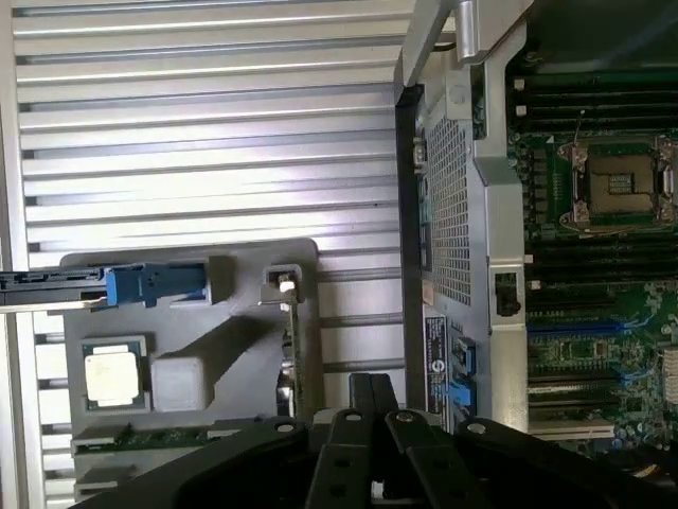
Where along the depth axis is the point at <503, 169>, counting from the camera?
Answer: ~7.6 inches
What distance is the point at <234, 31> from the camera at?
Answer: ~13.9 inches
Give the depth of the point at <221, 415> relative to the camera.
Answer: ~13.9 inches
